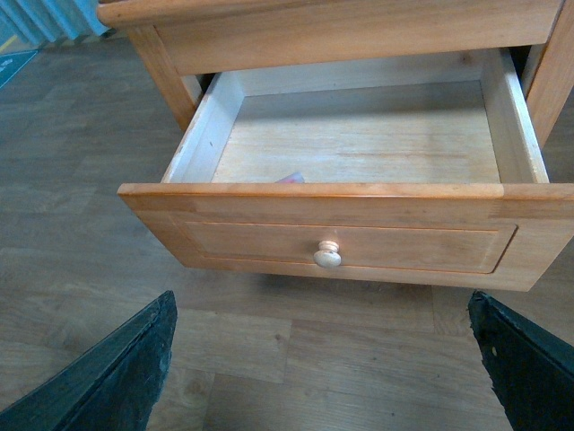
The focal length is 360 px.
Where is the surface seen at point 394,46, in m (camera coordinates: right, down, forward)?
(0.102, -0.166, 0.338)

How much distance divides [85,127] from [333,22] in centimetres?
111.5

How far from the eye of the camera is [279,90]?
0.537m

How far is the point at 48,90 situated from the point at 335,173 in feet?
4.782

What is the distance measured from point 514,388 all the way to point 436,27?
0.328 metres

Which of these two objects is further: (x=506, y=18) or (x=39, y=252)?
(x=39, y=252)

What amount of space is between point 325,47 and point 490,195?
0.214 metres

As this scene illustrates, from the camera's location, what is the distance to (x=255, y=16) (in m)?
0.340

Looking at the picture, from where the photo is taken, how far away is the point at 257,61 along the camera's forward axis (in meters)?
0.380

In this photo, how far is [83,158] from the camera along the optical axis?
3.533 feet

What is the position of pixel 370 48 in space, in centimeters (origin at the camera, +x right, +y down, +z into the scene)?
(8.1, -16.6, 34.5)

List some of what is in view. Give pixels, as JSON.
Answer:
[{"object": "pink marker", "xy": [291, 178]}]

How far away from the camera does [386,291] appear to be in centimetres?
64.0

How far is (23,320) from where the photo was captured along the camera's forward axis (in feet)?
2.547

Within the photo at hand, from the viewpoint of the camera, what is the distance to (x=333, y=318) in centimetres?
63.2

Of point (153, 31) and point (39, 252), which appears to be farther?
point (39, 252)

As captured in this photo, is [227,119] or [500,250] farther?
[227,119]

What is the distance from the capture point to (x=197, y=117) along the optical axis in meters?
0.428
